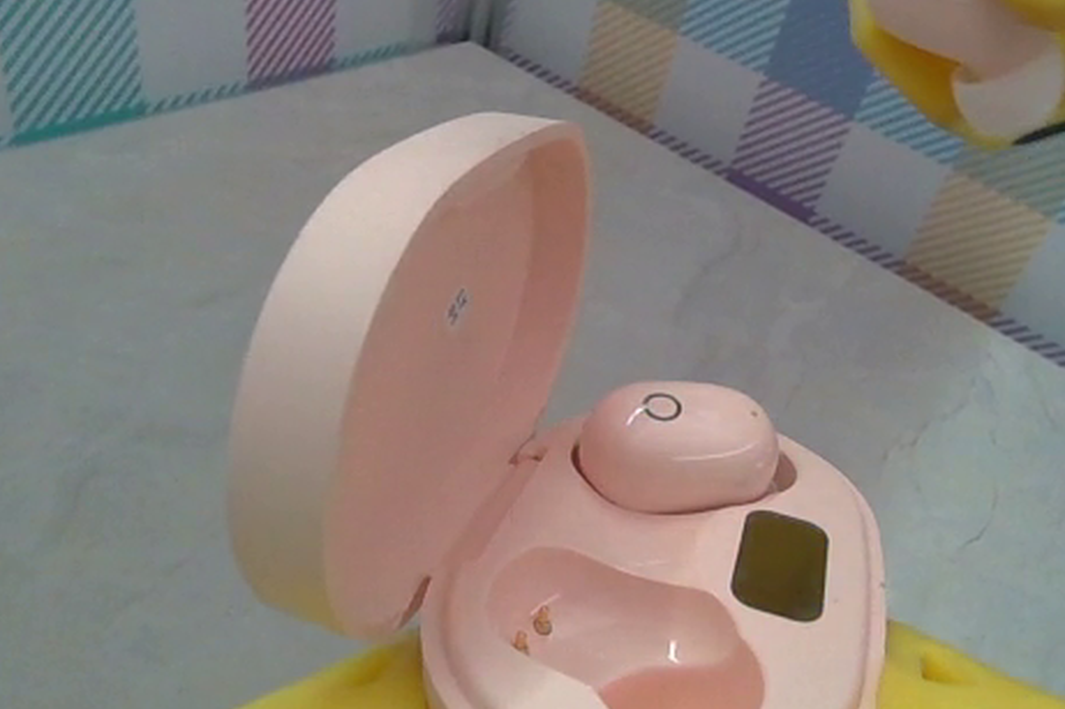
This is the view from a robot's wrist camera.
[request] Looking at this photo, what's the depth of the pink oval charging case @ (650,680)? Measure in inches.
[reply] 3.0
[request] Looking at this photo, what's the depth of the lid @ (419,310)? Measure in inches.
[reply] 2.9
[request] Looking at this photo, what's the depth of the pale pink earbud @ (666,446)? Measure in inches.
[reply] 3.6
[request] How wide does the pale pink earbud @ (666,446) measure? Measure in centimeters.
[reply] 1.4
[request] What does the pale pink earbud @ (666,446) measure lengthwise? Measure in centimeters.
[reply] 2.1
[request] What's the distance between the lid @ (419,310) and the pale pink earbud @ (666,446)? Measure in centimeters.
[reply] 3.0
